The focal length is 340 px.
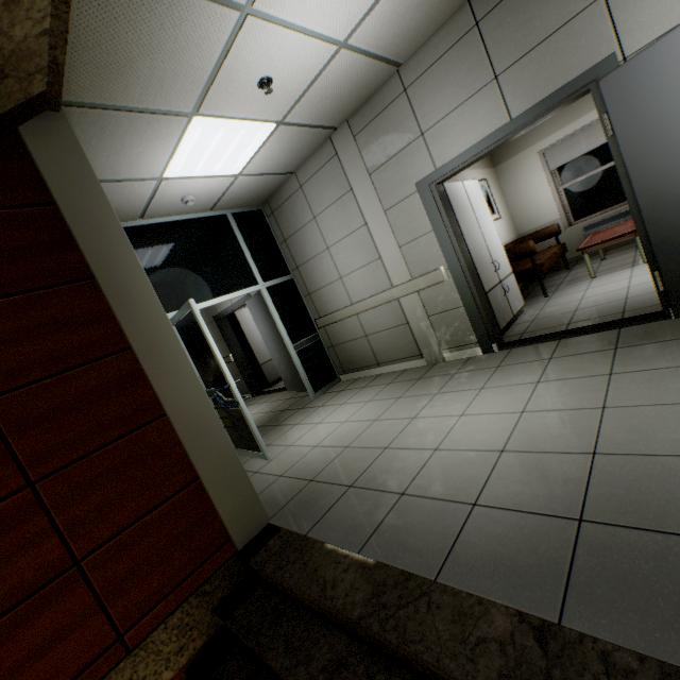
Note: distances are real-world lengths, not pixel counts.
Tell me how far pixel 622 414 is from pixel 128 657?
3.19 m

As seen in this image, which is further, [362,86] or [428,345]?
[428,345]

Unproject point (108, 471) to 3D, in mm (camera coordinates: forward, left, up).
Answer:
(2045, 1390, -789)

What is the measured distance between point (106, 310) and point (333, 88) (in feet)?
9.92

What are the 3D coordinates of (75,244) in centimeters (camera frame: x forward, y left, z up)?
(218, 169, 61)

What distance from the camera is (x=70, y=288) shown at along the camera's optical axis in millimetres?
2111

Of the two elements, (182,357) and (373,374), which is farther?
(373,374)

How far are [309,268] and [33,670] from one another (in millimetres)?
4899

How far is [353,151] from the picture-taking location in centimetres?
428

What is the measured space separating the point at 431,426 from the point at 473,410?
1.23 ft

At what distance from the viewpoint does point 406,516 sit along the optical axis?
201cm

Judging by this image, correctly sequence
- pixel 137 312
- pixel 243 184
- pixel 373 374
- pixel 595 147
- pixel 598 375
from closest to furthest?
pixel 137 312, pixel 598 375, pixel 243 184, pixel 373 374, pixel 595 147

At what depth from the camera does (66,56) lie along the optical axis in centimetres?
201

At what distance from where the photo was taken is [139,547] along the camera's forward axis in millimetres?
2066

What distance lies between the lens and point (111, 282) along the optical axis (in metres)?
2.24

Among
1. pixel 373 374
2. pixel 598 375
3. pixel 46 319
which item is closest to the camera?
pixel 46 319

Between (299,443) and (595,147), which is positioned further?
(595,147)

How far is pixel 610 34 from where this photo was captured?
8.51 ft

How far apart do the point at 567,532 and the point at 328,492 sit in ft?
5.34

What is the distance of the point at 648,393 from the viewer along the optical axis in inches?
84.3

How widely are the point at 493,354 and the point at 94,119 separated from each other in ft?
14.2

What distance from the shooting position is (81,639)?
71.6 inches

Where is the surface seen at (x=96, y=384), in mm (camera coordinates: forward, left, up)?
(2094, 1502, -272)
